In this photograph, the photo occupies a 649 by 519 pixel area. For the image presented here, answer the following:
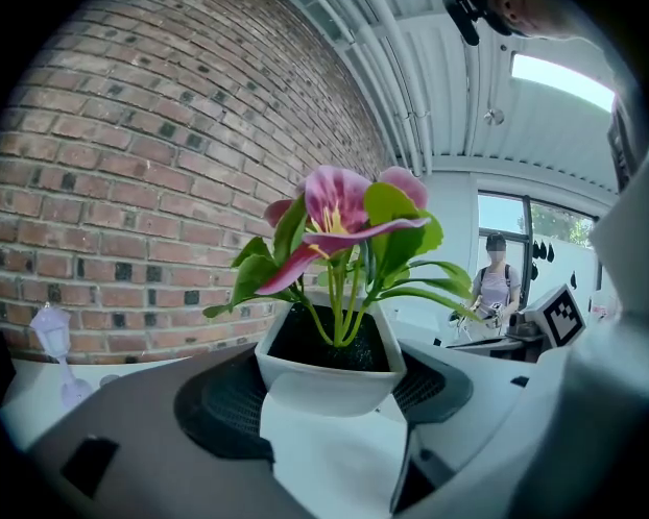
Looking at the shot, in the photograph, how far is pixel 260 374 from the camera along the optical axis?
0.270ft

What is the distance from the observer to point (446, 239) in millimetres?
1755

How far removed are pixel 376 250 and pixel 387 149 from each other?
209.2 centimetres

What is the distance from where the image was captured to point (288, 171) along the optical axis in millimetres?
564

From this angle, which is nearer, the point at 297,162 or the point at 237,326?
the point at 237,326

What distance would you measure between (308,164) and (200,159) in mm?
445

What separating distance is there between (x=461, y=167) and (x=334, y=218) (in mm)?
2783

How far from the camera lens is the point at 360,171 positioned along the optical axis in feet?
3.468

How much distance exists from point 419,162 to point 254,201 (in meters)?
2.302

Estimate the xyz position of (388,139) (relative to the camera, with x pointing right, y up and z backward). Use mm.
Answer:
(742, 1411, -1502)

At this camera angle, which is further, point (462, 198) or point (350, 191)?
point (462, 198)

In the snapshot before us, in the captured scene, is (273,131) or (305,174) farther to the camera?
(305,174)

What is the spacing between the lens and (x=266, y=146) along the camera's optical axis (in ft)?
1.532

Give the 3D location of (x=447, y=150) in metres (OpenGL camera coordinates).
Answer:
(1.749, 1.576, -1.647)

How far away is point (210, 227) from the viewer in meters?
0.378

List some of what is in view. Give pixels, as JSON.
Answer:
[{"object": "small white square pot", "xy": [328, 365]}]

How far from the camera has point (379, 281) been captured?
0.309 ft

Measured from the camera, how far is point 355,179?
8.7 cm
